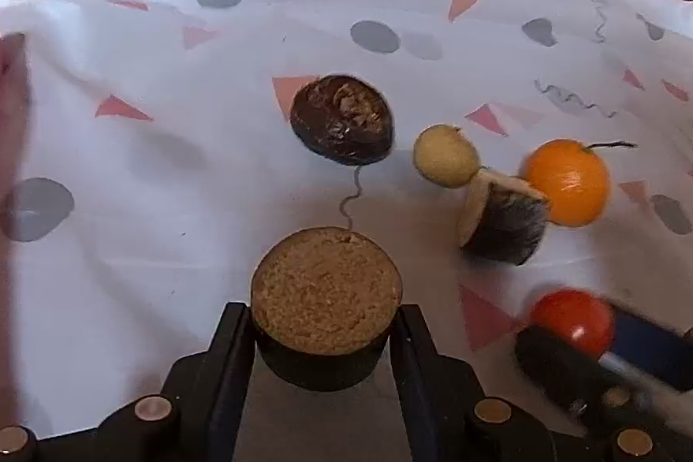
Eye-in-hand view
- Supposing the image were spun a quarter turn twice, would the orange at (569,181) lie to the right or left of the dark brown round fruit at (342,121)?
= left
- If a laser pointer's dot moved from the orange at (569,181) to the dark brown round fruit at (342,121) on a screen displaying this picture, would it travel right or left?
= left
